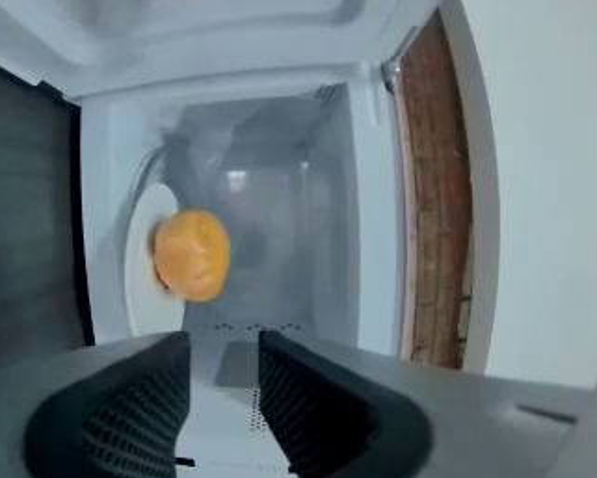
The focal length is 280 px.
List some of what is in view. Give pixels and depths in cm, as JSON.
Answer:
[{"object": "food", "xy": [190, 255], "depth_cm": 20.7}]

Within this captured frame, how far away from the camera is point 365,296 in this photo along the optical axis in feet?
0.700

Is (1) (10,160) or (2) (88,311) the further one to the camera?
(2) (88,311)

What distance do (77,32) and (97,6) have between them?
2.5cm

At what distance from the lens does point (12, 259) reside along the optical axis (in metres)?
0.124

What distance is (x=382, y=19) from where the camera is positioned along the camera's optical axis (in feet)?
0.419

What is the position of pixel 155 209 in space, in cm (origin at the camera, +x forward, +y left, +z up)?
(22.3, 12.5, 2.5)

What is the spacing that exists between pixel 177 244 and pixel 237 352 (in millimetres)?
220

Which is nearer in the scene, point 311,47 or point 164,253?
point 311,47

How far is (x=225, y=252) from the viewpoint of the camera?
22.9 centimetres

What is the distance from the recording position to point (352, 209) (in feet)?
0.675

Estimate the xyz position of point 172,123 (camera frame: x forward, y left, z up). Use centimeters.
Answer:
(26.4, 13.4, 12.5)

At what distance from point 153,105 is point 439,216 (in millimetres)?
724

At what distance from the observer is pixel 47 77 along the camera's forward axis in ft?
0.384

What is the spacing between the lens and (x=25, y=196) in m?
0.134

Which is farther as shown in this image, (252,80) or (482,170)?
(482,170)

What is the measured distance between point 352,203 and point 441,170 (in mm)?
626

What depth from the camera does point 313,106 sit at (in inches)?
9.26
